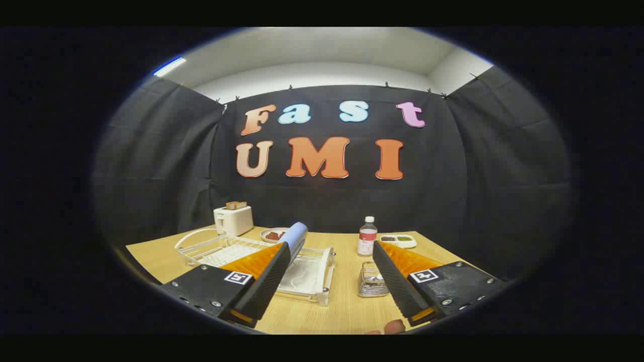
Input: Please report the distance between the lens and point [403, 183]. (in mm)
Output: 829mm.
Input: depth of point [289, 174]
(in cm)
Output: 91.6cm.
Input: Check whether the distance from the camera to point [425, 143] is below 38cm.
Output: No.
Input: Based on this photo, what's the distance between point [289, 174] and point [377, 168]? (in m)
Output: 0.489m.
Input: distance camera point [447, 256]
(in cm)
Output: 44.6cm.
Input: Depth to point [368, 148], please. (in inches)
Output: 33.9in.
